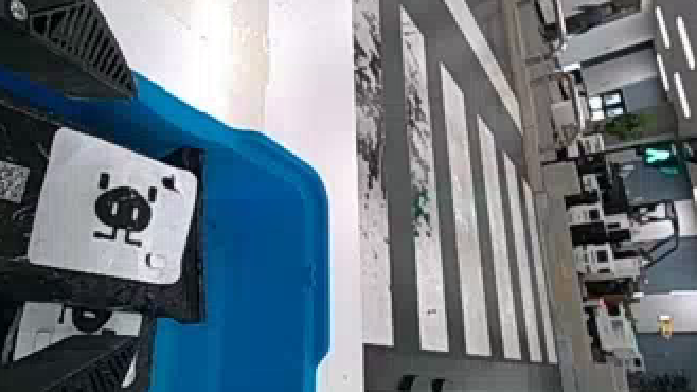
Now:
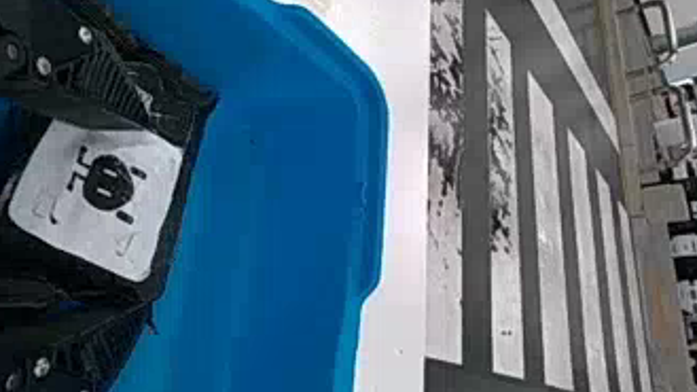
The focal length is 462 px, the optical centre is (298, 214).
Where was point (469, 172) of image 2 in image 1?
[392, 165]
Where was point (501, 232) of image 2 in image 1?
[422, 217]
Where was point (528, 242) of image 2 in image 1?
[447, 225]
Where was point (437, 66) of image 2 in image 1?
[358, 64]
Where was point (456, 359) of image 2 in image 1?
[388, 341]
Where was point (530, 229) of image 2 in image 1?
[448, 213]
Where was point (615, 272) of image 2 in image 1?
[522, 244]
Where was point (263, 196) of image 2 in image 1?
[228, 276]
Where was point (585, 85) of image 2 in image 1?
[491, 73]
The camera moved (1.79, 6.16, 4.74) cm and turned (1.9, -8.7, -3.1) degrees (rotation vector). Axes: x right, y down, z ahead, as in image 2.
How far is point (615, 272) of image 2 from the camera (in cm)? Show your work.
In image 1: (522, 244)
Lens distortion: small
Corrected for the turn = (522, 244) rotated by (-1.9, 8.7, 3.1) degrees = (615, 278)
Shift in y = 278 - 272 = 6 px, too small to triangulate
Estimated depth ~ 435.5 cm
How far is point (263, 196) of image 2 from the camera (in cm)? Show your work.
In image 1: (228, 276)
Lens distortion: small
Corrected for the turn = (228, 276) rotated by (-1.9, 8.7, 3.1) degrees = (295, 289)
Shift in y = 289 - 196 = 93 px
Pixels from centre = 289 - 214 = 75 px
Depth = (focal length * move down - pixels from centre * move ahead) / shift = (462 * 6.16 - 75 * 4.74) / 93 = (2845.92 - 355.5) / 93 = 2490.42 / 93 = 26.8 cm
